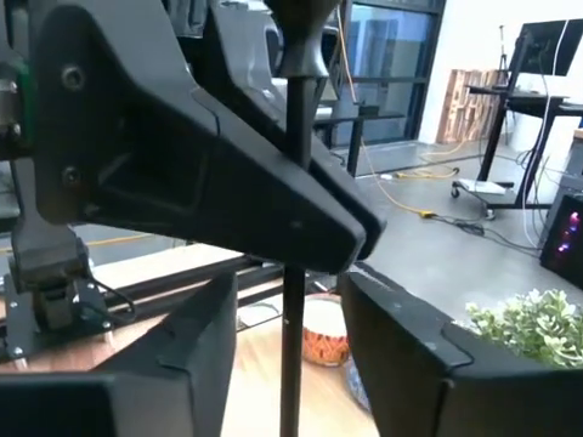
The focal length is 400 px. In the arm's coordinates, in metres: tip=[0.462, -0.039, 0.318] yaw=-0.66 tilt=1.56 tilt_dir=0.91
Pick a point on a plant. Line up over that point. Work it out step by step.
Plant: at (565, 335)
Where the gripper would land: (297, 286)
Offset right in the picture ≈ 0.200 m
Offset up in the picture ≈ 0.127 m (measured parallel to the ground, though from here the point appears below the landing spot)
Picture right, in the arm's axes = (cos(yaw), sin(yaw)) = (cos(-0.66), sin(-0.66)) = (0.790, -0.613)
Picture up, in the arm's axes = (-sin(yaw), cos(yaw)) = (0.613, 0.790)
Move = offset right × picture right + offset up × picture up = 0.200 × (0.790, -0.613) + 0.127 × (0.613, 0.790) = (0.236, -0.022) m
Target = tip + move = (0.462, -0.039) + (0.236, -0.022) = (0.698, -0.061) m
Length of the move = √(0.236² + (-0.022)²) = 0.237 m
Lined up already (within 0.02 m)? 0.237 ≥ 0.02, so no
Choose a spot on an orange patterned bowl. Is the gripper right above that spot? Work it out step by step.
Orange patterned bowl: at (326, 344)
Where the gripper would land: (297, 286)
Offset right in the picture ≈ 0.040 m
Offset up in the picture ≈ 0.155 m (measured parallel to the ground, though from here the point appears below the landing spot)
Picture right, in the arm's axes = (cos(yaw), sin(yaw)) = (cos(-0.66), sin(-0.66)) = (0.790, -0.613)
Picture up, in the arm's axes = (-sin(yaw), cos(yaw)) = (0.613, 0.790)
Move = offset right × picture right + offset up × picture up = 0.040 × (0.790, -0.613) + 0.155 × (0.613, 0.790) = (0.127, 0.098) m
Target = tip + move = (0.462, -0.039) + (0.127, 0.098) = (0.589, 0.059) m
Length of the move = √(0.127² + 0.098²) = 0.160 m
Lined up (within 0.02 m)? 0.160 ≥ 0.02, so no
